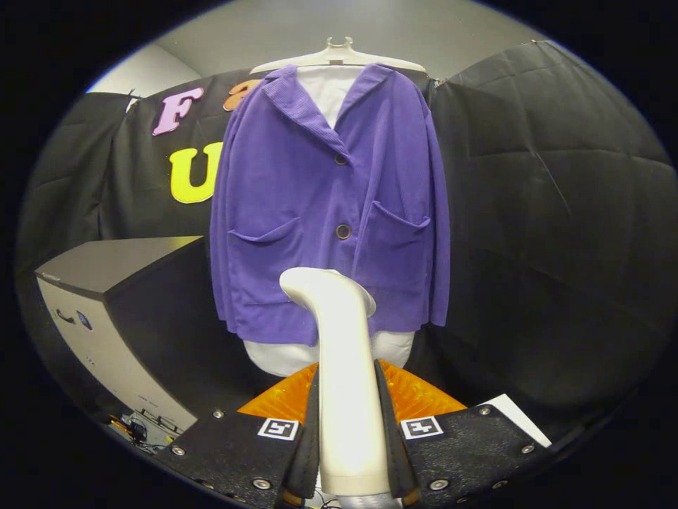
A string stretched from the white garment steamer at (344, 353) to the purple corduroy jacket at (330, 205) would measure 0.283 m.
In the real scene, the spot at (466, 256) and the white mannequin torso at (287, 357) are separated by 0.743 m, point to point.
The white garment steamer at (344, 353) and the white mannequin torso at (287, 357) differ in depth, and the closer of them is the white garment steamer.
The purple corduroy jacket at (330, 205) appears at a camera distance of 0.352 m.
